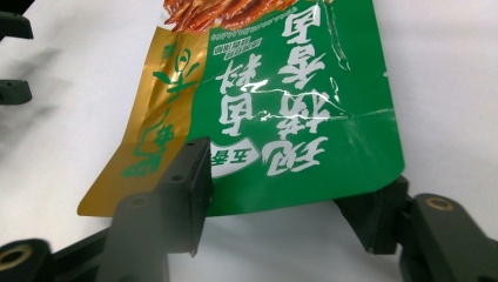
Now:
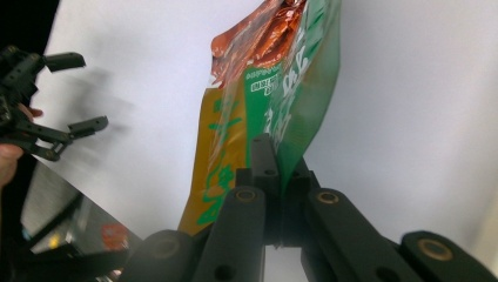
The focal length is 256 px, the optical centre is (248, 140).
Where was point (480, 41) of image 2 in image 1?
out of view
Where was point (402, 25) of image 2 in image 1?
out of view
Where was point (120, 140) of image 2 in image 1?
[40, 124]
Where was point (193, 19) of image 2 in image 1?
out of view
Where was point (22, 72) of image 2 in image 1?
out of view
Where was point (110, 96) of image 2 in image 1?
[50, 76]
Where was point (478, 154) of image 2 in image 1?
out of view
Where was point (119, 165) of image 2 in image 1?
[26, 157]
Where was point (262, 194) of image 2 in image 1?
on the gripper
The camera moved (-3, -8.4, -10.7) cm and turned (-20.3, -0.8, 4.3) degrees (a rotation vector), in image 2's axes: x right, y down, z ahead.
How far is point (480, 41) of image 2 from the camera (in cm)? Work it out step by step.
Same point in image 1: out of view, so can't triangulate
Depth by eye ~ 18.5 cm
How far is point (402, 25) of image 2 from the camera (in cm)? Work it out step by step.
Same point in image 1: out of view, so can't triangulate
Depth by eye ~ 20.5 cm
